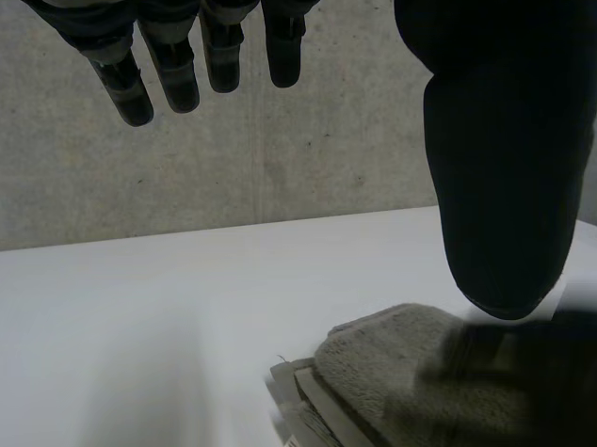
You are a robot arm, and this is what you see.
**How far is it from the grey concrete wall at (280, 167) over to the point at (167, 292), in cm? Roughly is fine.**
32 centimetres

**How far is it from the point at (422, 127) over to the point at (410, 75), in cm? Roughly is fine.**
11 centimetres

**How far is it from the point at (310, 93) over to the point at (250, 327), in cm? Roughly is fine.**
44 centimetres

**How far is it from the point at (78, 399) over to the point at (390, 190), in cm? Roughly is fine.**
66 centimetres

